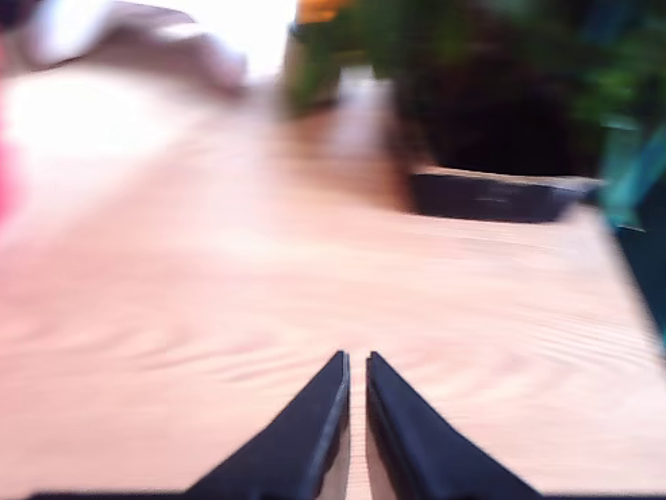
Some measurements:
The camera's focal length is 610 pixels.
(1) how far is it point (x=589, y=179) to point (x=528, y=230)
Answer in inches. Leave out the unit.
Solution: 2.0
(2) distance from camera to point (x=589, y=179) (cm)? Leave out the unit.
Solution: 39.3
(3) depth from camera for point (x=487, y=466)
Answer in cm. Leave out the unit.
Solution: 8.5
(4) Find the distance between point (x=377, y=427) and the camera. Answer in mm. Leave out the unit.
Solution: 105
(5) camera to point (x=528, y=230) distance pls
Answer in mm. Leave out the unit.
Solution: 416
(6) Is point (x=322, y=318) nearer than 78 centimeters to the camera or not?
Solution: yes
